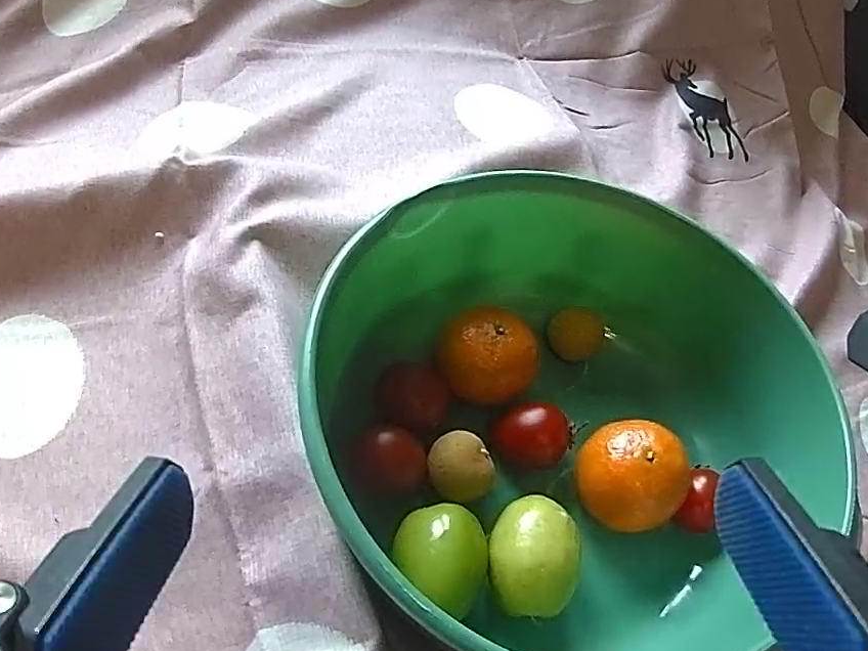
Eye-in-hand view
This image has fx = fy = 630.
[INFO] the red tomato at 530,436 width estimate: 2.9 cm
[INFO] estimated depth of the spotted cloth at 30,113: 29.1 cm
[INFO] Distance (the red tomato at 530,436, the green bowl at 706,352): 9.7 cm
